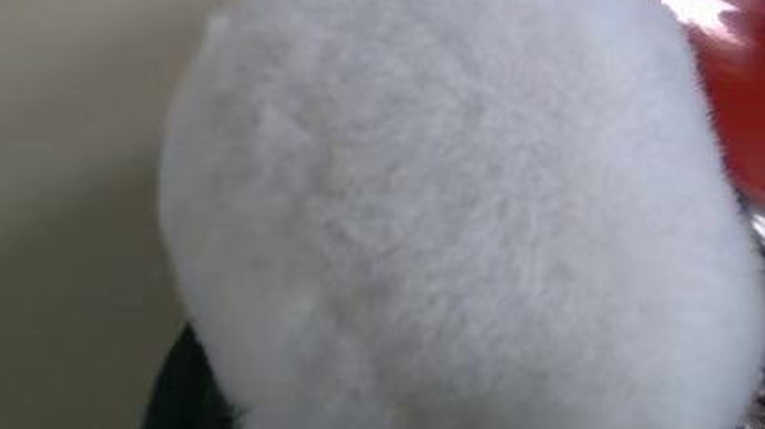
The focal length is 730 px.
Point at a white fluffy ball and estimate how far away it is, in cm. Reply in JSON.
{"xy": [467, 250], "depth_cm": 5.9}
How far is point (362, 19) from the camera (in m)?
0.066
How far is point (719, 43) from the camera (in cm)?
12.9
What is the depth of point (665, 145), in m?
0.065
